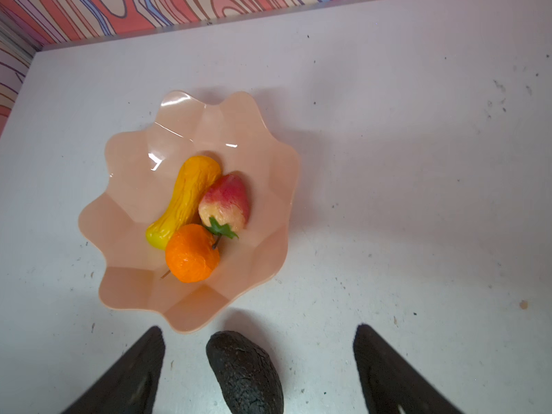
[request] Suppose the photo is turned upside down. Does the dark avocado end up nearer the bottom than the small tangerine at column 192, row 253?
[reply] No
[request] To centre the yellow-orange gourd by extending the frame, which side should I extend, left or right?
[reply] Left
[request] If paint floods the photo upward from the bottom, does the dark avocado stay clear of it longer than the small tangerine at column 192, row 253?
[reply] No
